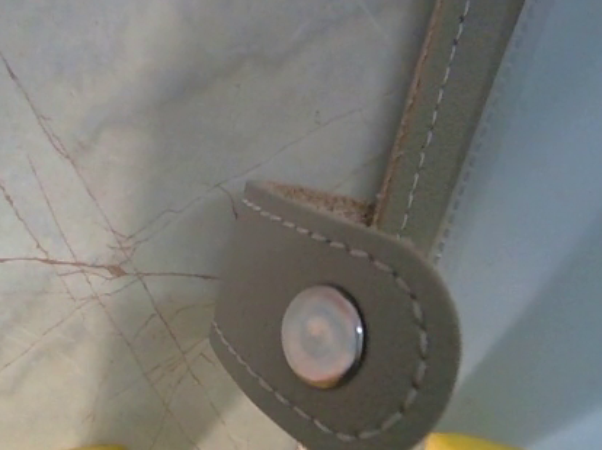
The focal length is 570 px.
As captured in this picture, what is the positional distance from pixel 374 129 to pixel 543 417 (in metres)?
0.054

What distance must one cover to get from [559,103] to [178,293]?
6.1cm

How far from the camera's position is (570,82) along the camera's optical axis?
8.4cm

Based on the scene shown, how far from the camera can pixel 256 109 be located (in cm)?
8.0

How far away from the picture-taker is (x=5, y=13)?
72 mm

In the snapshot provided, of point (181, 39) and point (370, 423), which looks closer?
point (370, 423)

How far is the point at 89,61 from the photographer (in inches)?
2.96

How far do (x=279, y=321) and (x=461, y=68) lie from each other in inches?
1.81

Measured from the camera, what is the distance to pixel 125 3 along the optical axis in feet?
0.246

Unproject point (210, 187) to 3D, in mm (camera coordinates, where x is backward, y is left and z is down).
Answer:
(-81, 13, -5)

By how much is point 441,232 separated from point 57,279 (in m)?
0.055

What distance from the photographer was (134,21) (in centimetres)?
7.5

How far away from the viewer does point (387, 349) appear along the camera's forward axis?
0.052 meters

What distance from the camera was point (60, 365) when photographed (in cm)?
8.2

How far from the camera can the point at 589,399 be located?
9.3 cm

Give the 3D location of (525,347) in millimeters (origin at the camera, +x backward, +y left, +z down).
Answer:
(-89, -34, 19)

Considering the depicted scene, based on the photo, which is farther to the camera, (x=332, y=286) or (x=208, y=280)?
(x=208, y=280)

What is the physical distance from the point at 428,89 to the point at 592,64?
2.5 centimetres

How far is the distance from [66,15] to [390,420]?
6.4 centimetres

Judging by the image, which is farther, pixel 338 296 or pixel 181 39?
pixel 181 39

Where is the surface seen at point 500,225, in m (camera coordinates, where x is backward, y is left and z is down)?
(-0.084, -0.029, 0.000)
